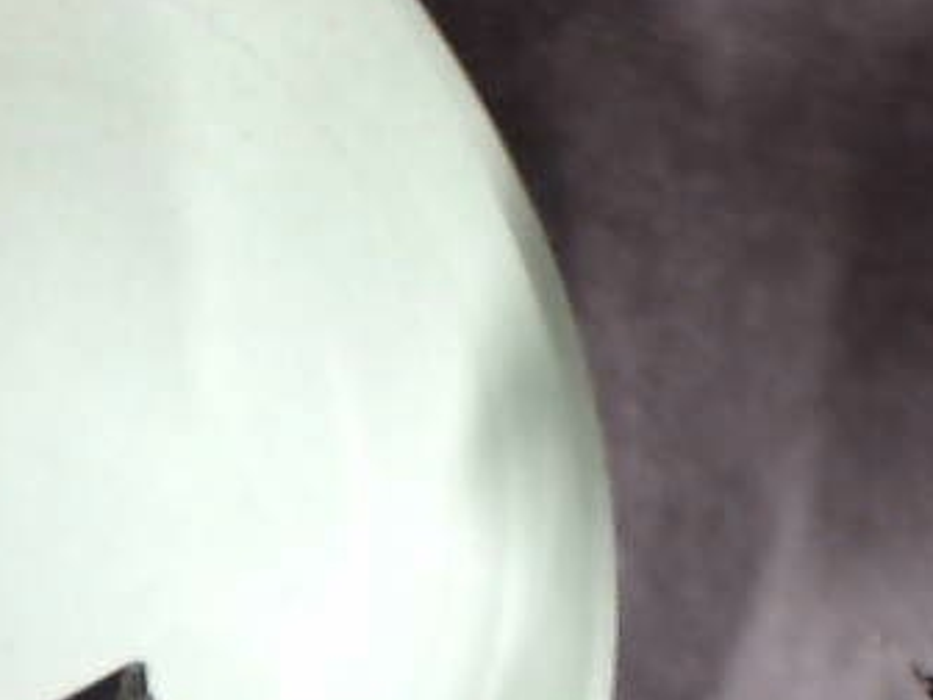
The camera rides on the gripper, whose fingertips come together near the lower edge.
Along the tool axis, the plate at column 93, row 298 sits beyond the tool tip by 67 mm.
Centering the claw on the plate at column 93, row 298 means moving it 64 mm to the left and 27 mm up.
